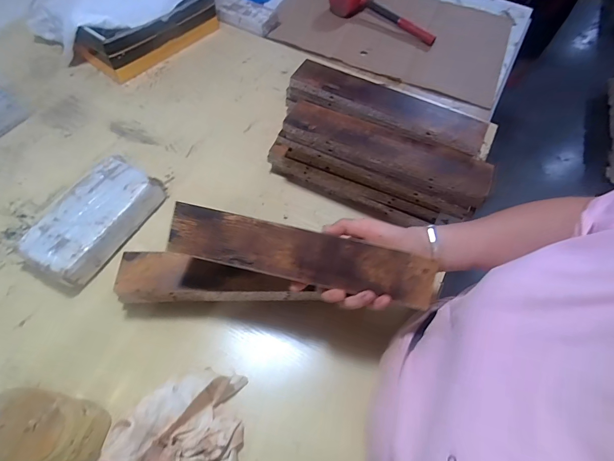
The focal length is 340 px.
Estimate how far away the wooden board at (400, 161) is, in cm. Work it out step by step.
Endpoints: (283, 124), (488, 192)
Actual span ≈ 32.4 cm
Apparent span = sqrt((488 - 283)^2 + (192 - 124)^2) = 216 px
Distance from the camera = focal length * actual span / apparent span = 340 * 32.4 / 216 = 51.0 cm
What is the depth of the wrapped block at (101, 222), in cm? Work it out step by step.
Endpoints: (139, 169), (43, 272)
Actual span ≈ 22.9 cm
Apparent span = sqrt((139 - 43)^2 + (272 - 169)^2) = 141 px
Distance from the camera = focal length * actual span / apparent span = 340 * 22.9 / 141 = 55.2 cm
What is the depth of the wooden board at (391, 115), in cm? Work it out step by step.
Endpoints: (290, 80), (493, 137)
Actual span ≈ 33.0 cm
Apparent span = sqrt((493 - 290)^2 + (137 - 80)^2) = 211 px
Distance from the camera = focal length * actual span / apparent span = 340 * 33.0 / 211 = 53.2 cm
